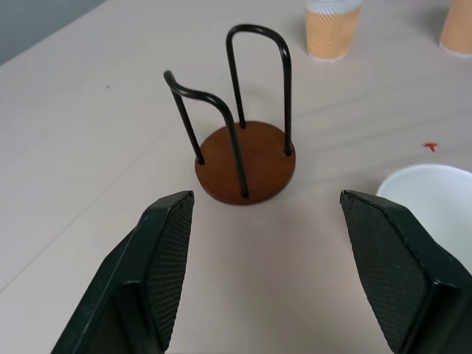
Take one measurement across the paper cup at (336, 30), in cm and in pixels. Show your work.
Real size ≈ 5.6 cm
Edge pixels: (306, 30), (354, 30)
Size in pixels = 354 − 306 = 48 px
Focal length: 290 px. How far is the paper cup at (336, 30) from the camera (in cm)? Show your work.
Distance from the camera = focal length × real size ÷ size in pixels = 290 × 5.6 ÷ 48 = 33.8 cm
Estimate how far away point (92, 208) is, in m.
0.321
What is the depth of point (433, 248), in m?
0.064
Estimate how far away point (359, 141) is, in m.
0.304
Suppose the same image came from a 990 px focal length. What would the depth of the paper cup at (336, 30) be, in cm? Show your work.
Distance from the camera = focal length × real size ÷ size in pixels = 990 × 5.6 ÷ 48 = 115.5 cm
